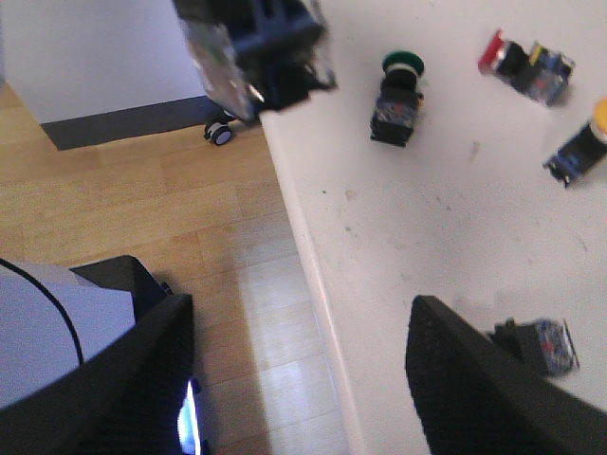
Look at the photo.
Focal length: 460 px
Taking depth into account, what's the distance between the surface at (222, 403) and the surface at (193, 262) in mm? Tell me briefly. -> 338 millimetres or so.
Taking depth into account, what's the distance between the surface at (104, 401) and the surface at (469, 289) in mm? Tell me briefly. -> 340 millimetres or so.
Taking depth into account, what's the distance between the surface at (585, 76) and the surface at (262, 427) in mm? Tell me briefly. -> 909 millimetres or so.
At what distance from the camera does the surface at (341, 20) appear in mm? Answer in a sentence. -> I'd say 466 millimetres.
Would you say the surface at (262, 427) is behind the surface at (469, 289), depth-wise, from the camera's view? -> yes
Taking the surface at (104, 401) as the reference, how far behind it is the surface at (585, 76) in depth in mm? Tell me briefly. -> 387 millimetres behind.
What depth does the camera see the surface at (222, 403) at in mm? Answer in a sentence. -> The surface at (222, 403) sits about 1045 millimetres away.
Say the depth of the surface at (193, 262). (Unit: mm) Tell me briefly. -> 1160 millimetres.
